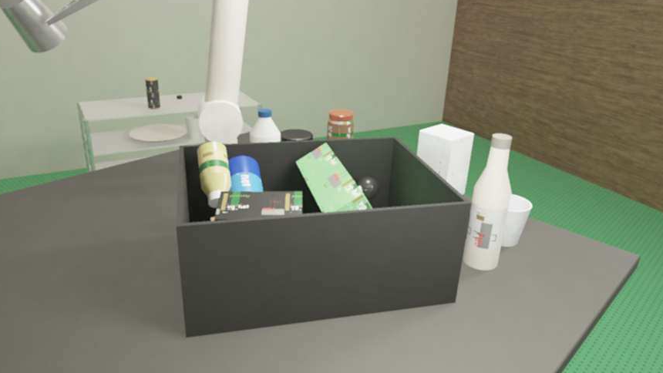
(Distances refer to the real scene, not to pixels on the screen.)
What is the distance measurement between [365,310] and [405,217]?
15.5cm

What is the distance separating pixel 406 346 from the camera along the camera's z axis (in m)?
0.70

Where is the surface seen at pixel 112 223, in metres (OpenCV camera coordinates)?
(-0.418, 0.070, 0.990)

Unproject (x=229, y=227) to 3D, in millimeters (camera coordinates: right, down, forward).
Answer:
(-128, 52, 651)

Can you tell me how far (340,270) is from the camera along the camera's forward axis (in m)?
0.72

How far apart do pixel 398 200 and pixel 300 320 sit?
1.127 ft

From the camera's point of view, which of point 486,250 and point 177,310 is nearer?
point 177,310

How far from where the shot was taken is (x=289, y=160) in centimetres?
95.2

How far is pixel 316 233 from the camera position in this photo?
68.6 cm

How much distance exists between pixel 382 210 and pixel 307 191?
0.31m

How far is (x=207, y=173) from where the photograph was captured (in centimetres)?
80.7

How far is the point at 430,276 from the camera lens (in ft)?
2.51

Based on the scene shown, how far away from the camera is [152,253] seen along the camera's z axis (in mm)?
895

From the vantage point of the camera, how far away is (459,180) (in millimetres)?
956

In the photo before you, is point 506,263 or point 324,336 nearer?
point 324,336

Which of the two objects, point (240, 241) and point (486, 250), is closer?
point (240, 241)

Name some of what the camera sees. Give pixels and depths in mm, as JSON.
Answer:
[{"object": "cup", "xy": [31, 21], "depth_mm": 1012}, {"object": "ball", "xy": [368, 183], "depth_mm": 940}, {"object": "bottle", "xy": [489, 208], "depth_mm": 844}]

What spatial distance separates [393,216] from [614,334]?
1.95 metres
